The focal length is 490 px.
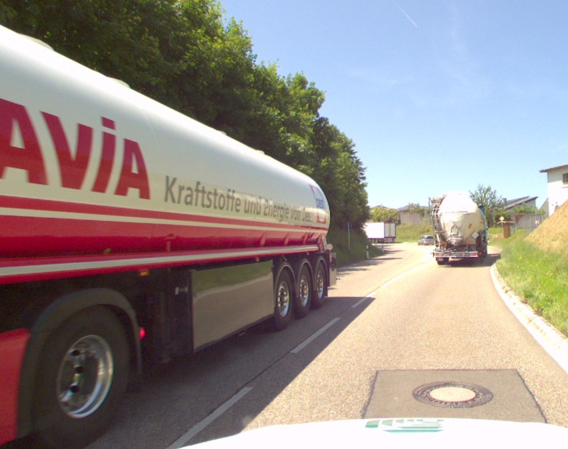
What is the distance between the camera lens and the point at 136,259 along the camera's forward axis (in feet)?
16.0

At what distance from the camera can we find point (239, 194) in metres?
6.98

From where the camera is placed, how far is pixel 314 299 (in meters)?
10.4

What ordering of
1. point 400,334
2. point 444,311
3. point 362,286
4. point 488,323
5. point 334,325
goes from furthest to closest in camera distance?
point 362,286 → point 444,311 → point 334,325 → point 488,323 → point 400,334

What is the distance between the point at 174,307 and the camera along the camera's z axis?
235 inches

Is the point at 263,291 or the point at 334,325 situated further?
the point at 334,325

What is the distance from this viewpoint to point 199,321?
19.8 feet

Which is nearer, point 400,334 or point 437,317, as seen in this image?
point 400,334

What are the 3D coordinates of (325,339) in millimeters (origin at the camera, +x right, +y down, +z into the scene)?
(680, 1703, 7331)

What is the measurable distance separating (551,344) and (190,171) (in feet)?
16.1

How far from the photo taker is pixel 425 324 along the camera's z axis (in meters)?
8.04

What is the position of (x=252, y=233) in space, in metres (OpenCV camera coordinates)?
(-0.37, 0.14, 7.75)

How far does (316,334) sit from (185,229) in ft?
9.93

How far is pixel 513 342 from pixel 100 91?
572 centimetres

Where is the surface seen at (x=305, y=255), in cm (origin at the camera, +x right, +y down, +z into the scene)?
(59, 69, 1102)

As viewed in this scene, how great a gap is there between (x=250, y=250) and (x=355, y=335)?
6.78 ft

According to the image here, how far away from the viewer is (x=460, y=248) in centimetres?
2327

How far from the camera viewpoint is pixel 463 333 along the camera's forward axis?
7.10 metres

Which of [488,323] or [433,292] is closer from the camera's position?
[488,323]

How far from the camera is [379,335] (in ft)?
24.2

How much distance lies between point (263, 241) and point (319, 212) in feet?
10.2

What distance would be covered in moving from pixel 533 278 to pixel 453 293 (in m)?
2.36

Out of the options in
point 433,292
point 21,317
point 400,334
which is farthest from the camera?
point 433,292
